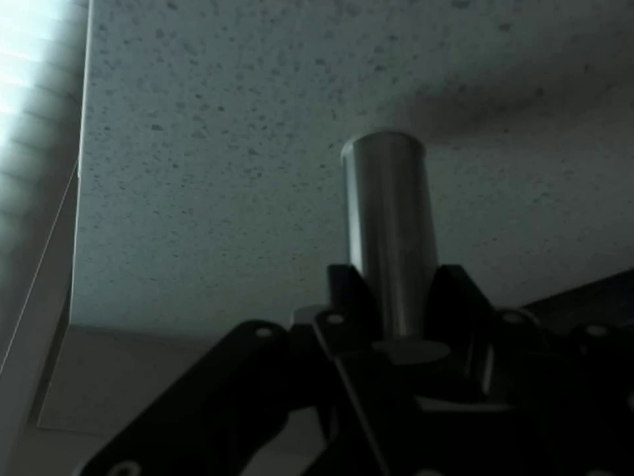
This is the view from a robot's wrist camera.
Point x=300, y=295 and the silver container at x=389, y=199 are 8.4in apart.
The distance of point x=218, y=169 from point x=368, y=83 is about 3.5in.
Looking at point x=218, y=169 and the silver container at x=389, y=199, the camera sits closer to the silver container at x=389, y=199.
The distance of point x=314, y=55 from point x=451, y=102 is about 2.2in.
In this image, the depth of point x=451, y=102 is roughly 7.2in.
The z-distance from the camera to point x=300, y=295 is 14.7in.
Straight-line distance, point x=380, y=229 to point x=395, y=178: 0.9in.
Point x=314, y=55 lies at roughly 6.6in from the camera.
